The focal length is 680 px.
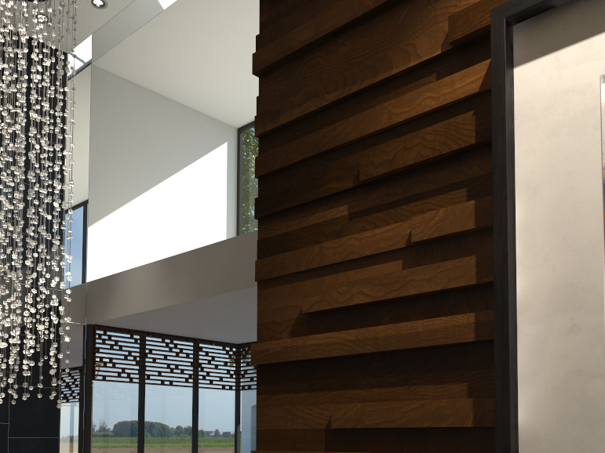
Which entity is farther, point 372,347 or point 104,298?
point 104,298

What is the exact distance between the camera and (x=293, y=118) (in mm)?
1532

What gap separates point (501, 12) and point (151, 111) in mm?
8534

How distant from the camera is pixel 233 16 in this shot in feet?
26.1

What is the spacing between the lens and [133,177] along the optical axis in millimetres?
8883

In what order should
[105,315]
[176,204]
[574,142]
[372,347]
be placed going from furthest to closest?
[176,204], [105,315], [372,347], [574,142]

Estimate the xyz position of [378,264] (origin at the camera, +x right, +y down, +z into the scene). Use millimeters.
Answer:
(143, 71, 1295)

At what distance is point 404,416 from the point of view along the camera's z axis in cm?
116

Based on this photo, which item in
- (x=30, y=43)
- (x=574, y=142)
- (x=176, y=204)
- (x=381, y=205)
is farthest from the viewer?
(x=176, y=204)

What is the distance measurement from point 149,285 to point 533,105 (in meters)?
6.34

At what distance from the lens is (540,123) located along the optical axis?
1.10 m

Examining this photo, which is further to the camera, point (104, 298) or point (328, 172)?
point (104, 298)

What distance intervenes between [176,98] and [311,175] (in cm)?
844

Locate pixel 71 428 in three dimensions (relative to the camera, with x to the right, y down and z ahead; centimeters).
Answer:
(-264, 224, 740)

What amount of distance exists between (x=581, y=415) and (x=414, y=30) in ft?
2.52

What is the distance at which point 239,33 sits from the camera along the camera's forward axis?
27.0 feet

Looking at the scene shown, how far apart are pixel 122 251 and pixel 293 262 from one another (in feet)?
24.2

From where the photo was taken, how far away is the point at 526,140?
1110mm

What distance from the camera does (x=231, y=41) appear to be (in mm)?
8382

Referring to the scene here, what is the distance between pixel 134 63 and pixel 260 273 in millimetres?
7816

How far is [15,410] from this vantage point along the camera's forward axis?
276 inches

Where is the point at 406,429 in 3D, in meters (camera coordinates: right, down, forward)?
(0.19, 0.35, 1.16)

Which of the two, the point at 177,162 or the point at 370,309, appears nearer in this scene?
the point at 370,309
